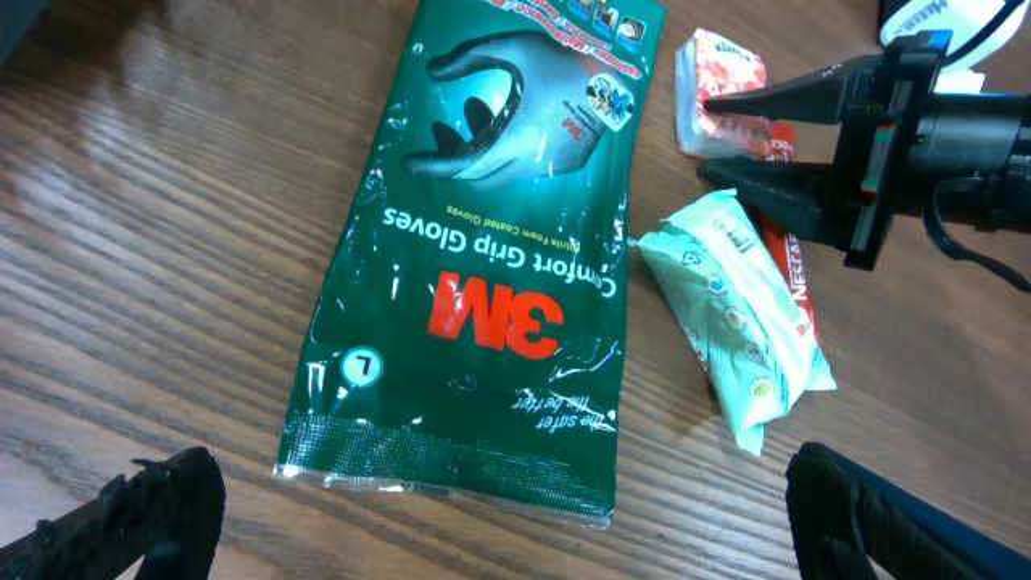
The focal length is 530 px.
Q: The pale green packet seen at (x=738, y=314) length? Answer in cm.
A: 11.1
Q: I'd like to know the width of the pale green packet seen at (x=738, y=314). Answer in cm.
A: 5.2
